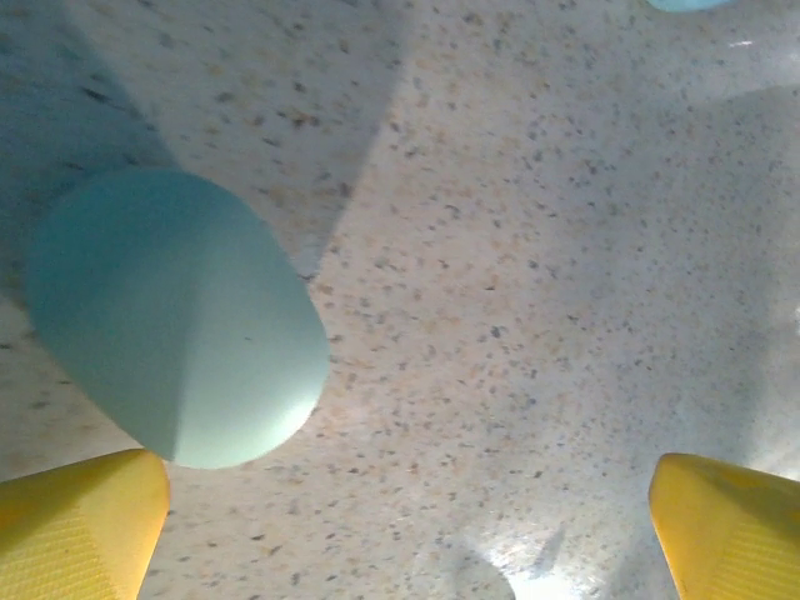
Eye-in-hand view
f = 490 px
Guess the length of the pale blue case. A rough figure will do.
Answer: 6 centimeters
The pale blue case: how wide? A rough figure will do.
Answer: 4 centimeters
